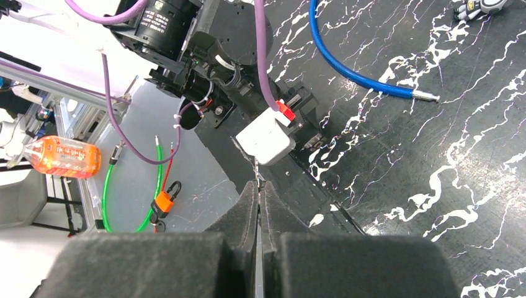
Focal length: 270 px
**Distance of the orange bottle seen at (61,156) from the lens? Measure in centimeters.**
I'd estimate 72.6cm.

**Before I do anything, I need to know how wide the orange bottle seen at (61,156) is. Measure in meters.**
Approximately 0.102m.

